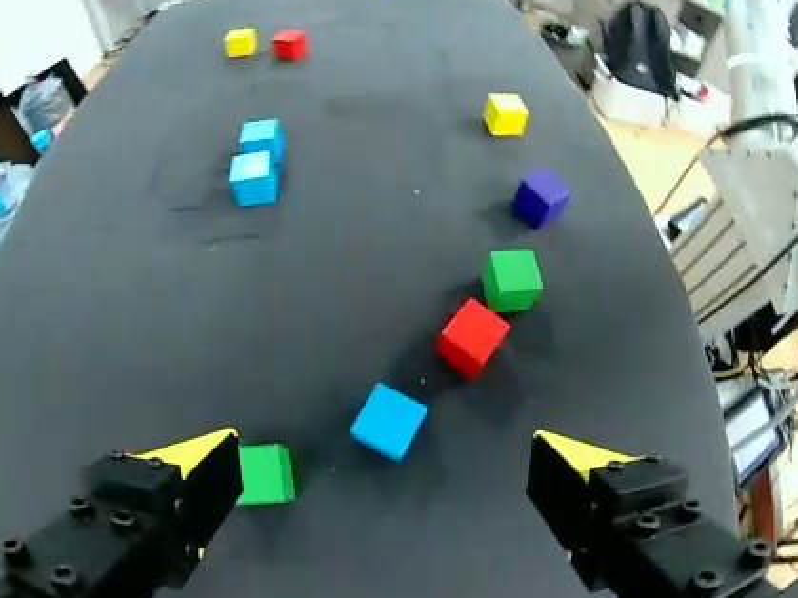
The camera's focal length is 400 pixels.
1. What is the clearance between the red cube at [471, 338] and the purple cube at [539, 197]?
0.099 metres
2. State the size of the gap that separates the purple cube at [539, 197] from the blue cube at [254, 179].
0.183 metres
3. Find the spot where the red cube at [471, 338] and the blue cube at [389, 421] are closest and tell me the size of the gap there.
0.037 metres
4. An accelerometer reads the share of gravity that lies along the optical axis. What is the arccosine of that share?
28°
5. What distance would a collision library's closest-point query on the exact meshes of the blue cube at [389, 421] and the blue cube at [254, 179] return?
0.172 metres
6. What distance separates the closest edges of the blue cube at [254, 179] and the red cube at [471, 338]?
0.168 metres
